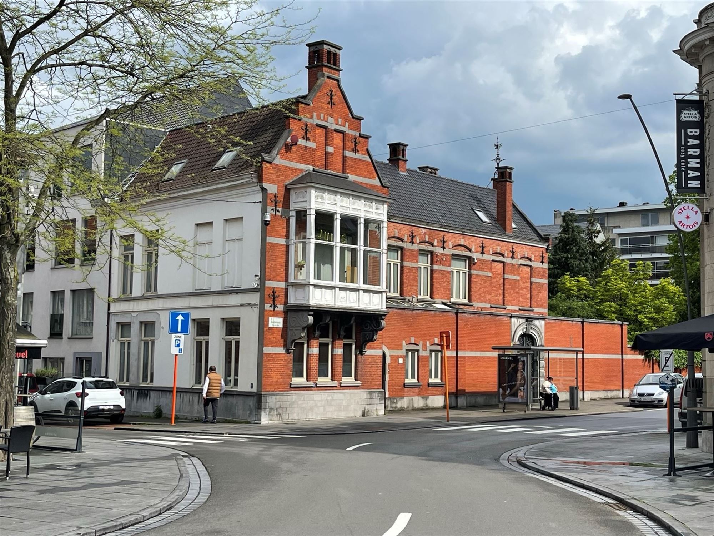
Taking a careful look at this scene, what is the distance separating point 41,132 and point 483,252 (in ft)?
96.2

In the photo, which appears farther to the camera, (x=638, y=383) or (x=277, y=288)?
(x=638, y=383)

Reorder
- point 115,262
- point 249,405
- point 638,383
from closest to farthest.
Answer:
point 249,405 → point 115,262 → point 638,383

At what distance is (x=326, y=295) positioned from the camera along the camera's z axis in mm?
28609

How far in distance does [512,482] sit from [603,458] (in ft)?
14.2

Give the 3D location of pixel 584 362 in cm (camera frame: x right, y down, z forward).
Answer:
(1167, 484, 4416)

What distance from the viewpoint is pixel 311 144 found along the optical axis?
2994 cm

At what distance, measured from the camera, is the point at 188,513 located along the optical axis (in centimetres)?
1066

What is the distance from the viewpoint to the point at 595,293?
65.2 m

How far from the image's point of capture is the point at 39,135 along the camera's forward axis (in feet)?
43.8

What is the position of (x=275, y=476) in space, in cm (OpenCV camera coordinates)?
(-134, 339, 1405)

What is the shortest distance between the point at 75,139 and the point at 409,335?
71.6 feet

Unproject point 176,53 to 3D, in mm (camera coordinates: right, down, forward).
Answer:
(-3075, -3646, 14648)

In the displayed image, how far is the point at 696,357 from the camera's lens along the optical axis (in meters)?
53.3

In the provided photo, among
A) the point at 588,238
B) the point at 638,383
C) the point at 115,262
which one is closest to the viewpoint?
the point at 115,262

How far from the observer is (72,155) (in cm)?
1355

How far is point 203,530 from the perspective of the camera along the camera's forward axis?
943 centimetres

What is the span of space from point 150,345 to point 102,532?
2331 cm

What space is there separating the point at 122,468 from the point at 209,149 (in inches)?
743

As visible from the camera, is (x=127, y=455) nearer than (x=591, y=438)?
Yes

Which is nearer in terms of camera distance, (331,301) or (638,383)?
(331,301)

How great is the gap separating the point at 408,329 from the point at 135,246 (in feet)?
36.5

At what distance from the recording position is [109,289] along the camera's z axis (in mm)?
33906
